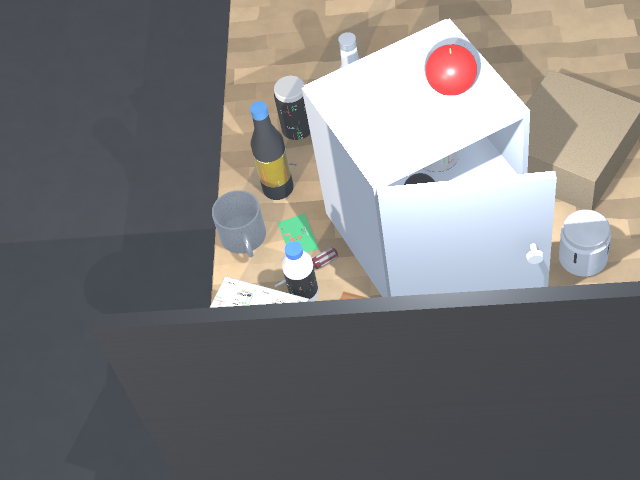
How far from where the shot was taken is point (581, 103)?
2.11 metres

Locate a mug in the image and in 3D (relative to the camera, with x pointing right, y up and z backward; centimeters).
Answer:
(239, 222), at (-15.1, 3.3, -216.4)

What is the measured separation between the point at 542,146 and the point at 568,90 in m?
0.14

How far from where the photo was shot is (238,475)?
1746 millimetres

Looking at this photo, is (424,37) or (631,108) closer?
(424,37)

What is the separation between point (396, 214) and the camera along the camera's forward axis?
69.98 inches

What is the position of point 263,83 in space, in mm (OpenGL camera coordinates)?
(-115, 320, -2362)

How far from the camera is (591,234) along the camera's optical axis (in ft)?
6.39

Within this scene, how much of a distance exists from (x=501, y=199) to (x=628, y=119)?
1.495 feet

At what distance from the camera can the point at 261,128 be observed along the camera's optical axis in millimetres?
2039

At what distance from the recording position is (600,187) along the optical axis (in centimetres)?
206.3

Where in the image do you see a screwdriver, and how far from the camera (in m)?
(321, 260), 2.072 m

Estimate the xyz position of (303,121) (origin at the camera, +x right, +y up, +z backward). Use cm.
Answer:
(-3.2, 22.8, -222.2)

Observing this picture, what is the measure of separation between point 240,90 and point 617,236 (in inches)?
31.96

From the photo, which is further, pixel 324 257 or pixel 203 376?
pixel 324 257

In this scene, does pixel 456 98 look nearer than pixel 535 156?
Yes

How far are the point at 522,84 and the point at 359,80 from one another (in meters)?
0.53

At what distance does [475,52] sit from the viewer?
6.142 ft

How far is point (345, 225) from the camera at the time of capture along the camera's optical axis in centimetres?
204.9
